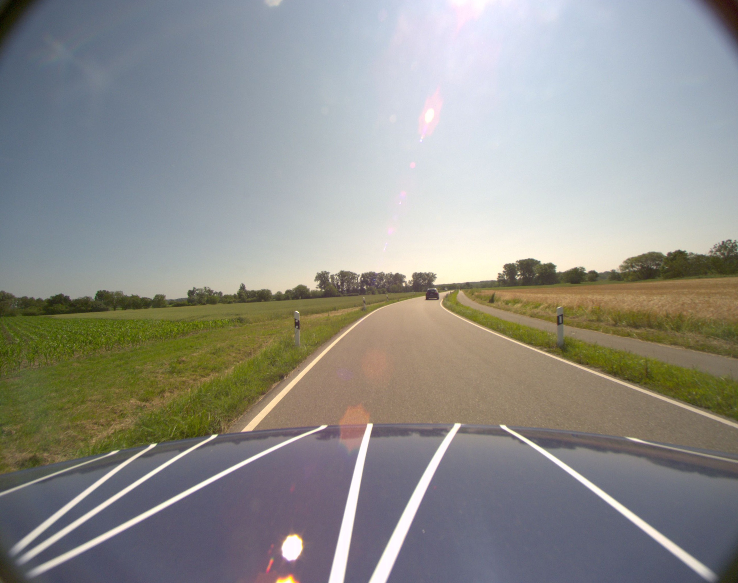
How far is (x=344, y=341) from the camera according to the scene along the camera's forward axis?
8.70 m

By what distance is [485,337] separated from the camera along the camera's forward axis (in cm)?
939

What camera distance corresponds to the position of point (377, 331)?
10.8 meters

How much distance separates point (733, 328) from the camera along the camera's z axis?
7.13 metres

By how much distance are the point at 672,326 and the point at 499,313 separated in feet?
32.7

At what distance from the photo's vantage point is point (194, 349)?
1162 cm

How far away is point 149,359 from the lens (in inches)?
386

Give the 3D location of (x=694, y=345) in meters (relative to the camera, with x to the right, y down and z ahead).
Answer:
(8.76, 1.37, 7.01)

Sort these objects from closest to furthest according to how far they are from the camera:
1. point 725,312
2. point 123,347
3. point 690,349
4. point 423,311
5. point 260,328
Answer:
point 690,349, point 725,312, point 123,347, point 260,328, point 423,311

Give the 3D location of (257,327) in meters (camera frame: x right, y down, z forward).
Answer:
(-8.17, 2.39, 18.73)

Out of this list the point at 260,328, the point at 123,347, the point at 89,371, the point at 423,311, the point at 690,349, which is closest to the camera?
the point at 690,349

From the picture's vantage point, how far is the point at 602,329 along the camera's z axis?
395 inches

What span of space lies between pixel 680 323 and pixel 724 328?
907 millimetres

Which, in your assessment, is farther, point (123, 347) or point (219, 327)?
point (219, 327)

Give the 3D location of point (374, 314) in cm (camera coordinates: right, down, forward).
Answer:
(28, 138, 1819)

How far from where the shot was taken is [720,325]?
7.50 m

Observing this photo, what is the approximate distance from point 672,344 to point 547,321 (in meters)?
5.81

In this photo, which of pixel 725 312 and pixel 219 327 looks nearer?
pixel 725 312

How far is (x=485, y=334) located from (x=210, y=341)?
44.3 feet

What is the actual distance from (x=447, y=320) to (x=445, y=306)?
11630 millimetres

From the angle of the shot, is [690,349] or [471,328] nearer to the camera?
[690,349]

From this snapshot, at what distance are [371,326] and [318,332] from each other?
2886 millimetres

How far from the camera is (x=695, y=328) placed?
795 centimetres
